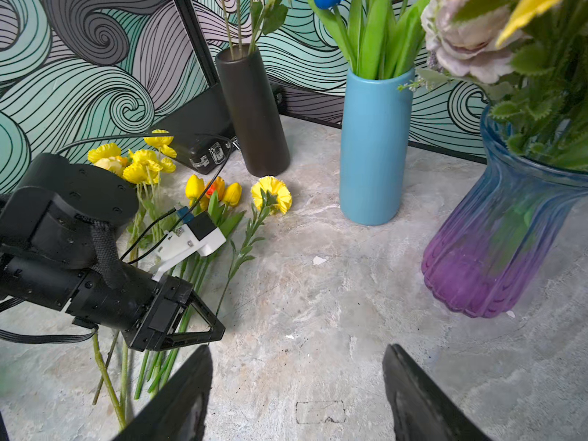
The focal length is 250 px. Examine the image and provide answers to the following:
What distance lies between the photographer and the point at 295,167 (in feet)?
1.770

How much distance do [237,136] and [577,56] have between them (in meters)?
0.441

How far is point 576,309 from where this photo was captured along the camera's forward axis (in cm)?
30.2

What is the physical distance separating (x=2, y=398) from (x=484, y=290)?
62.7cm

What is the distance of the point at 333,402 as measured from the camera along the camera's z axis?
283 millimetres

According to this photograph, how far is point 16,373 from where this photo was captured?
1.182 ft

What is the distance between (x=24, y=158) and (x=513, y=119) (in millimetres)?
788

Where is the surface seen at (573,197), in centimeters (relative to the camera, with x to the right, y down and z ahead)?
(18.8, -1.5, 16.6)

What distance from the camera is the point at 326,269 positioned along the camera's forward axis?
0.383 meters

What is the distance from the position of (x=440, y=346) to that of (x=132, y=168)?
581mm

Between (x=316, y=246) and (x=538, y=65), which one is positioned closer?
(x=538, y=65)

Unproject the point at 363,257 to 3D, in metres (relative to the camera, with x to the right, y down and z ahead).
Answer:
(0.109, 0.053, 0.386)

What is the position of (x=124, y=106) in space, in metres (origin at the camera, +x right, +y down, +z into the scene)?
(-0.431, -0.270, 0.625)

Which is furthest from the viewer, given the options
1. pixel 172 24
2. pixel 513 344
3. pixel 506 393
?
pixel 172 24

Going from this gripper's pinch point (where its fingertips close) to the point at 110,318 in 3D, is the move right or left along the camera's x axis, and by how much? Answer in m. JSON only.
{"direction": "left", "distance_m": 0.170}

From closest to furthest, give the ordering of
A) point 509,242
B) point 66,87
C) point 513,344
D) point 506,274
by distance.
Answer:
point 509,242, point 506,274, point 513,344, point 66,87

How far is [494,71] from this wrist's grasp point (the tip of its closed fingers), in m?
0.186

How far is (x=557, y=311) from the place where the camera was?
0.997ft

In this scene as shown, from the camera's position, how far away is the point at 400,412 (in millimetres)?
86

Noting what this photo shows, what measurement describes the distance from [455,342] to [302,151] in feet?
1.407

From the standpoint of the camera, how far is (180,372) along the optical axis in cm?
8.1

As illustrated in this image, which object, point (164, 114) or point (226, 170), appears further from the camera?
point (164, 114)

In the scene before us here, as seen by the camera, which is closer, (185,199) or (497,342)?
(497,342)

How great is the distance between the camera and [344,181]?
381mm

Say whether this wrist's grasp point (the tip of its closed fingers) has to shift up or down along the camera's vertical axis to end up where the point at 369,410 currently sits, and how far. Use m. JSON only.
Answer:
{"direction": "down", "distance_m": 0.145}

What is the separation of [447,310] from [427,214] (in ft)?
0.498

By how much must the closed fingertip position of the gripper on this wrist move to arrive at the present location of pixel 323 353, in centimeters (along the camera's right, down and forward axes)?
(3.7, 10.7, 21.9)
